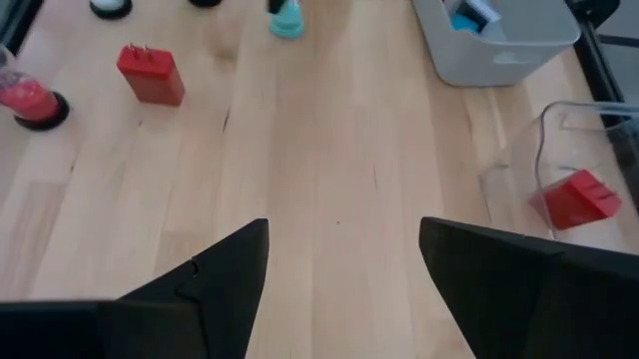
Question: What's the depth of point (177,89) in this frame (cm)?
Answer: Approximately 33.9 cm

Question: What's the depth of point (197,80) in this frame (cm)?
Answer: Approximately 36.9 cm

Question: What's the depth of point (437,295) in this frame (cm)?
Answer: Approximately 31.2 cm

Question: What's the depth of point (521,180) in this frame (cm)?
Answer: Approximately 37.5 cm

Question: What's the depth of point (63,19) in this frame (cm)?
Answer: Approximately 37.8 cm

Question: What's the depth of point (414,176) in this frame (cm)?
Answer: Approximately 35.9 cm

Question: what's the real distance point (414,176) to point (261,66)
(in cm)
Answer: Approximately 22.1 cm

